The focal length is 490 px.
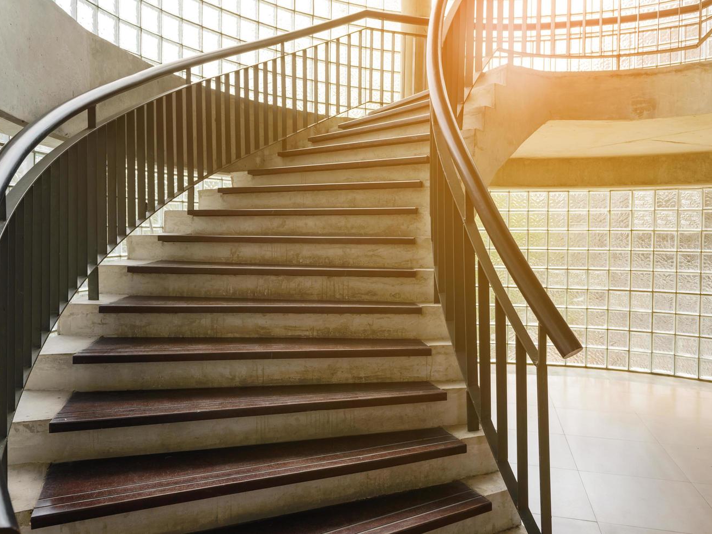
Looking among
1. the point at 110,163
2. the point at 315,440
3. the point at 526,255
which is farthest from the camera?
the point at 526,255

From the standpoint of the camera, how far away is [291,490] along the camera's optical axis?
169 centimetres

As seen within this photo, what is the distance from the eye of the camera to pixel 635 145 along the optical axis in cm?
517

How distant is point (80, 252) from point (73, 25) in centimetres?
191

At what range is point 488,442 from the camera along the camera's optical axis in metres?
1.74

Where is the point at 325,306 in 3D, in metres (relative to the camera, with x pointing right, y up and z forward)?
(-0.14, -0.19, 2.30)

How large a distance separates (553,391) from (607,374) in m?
1.42

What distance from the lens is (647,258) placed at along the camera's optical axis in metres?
6.55

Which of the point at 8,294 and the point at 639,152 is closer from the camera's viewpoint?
the point at 8,294

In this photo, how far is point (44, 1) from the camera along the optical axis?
2.82 metres

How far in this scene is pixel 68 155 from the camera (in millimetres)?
2031

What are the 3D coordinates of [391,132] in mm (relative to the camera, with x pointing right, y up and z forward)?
(266, 1019, 3707)

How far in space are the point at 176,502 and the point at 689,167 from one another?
20.5ft

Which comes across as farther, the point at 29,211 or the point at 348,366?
the point at 348,366

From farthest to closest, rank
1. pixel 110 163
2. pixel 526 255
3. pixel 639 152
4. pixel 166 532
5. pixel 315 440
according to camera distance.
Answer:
pixel 526 255 > pixel 639 152 > pixel 110 163 > pixel 315 440 > pixel 166 532

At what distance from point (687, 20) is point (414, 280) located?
626 cm

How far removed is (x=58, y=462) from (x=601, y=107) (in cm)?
431

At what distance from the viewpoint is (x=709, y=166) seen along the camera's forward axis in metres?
5.53

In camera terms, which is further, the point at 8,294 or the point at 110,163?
the point at 110,163

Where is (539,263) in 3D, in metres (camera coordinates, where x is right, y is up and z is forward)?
(2.66, 0.05, 7.19)

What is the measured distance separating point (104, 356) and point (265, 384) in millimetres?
644

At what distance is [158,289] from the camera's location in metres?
2.49

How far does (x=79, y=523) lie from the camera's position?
4.64ft
